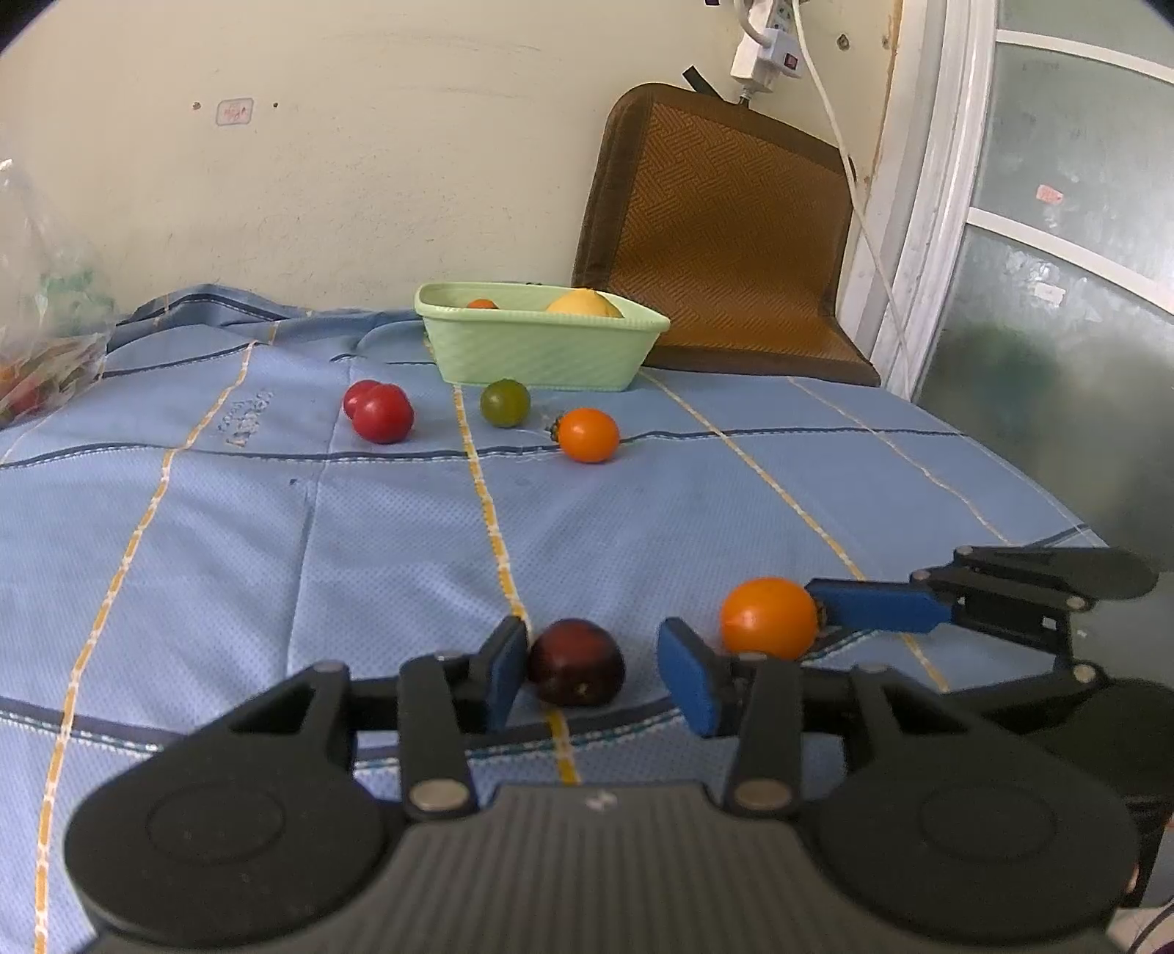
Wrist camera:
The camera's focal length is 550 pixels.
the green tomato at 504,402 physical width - 27 mm
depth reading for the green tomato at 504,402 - 282 mm
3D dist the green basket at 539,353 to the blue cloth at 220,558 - 226 mm
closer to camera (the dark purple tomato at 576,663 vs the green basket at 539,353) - the dark purple tomato
